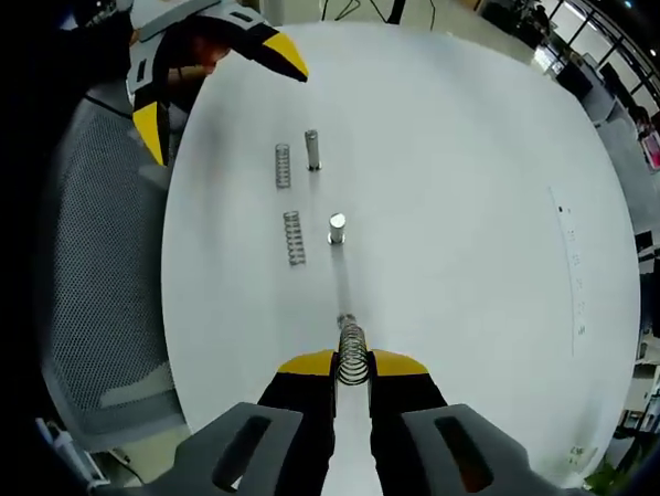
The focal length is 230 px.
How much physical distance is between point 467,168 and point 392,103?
0.14 metres

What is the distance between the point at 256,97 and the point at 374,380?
0.35 metres

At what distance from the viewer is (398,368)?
0.278 feet

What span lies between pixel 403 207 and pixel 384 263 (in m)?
0.06

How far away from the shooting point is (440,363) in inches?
7.78

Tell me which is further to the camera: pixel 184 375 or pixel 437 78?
pixel 437 78

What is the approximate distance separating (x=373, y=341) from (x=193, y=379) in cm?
19.8

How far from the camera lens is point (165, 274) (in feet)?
0.72

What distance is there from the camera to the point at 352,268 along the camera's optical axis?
0.22 m

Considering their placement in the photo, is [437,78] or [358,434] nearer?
[358,434]

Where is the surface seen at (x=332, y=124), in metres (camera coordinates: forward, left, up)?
(0.261, -0.002, 0.153)

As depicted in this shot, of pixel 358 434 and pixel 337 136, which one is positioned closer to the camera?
pixel 358 434

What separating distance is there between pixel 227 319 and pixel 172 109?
323 mm

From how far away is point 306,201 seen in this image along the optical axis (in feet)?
0.78

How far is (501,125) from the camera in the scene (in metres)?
0.28

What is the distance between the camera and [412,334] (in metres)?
0.21

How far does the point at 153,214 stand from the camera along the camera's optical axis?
248 mm

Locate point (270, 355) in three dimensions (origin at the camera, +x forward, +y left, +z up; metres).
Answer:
(0.202, 0.057, -0.101)

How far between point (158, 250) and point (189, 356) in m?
0.15

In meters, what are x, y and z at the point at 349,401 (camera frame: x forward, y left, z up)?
(0.190, -0.017, -0.148)

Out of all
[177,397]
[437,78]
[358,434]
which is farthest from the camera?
[437,78]

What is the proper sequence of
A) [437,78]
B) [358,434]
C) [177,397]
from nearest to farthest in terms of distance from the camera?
[358,434], [177,397], [437,78]

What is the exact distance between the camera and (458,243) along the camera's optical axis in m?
0.23
